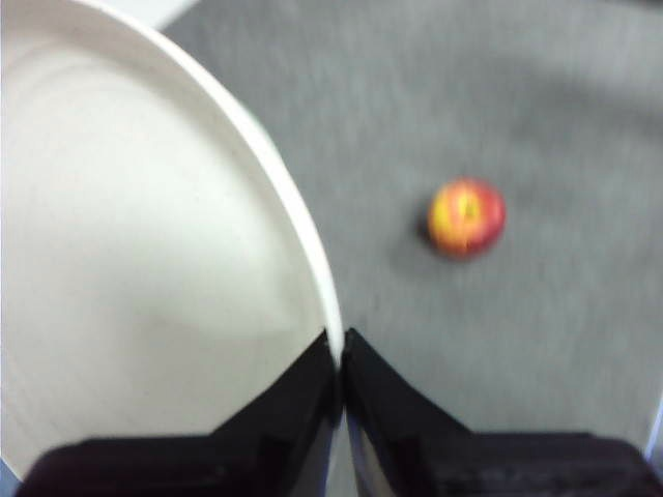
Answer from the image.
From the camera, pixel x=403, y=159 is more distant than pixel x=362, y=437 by 46.0 cm.
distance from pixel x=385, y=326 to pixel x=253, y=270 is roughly 32.3 cm
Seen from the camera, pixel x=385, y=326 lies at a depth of 45.4 cm.
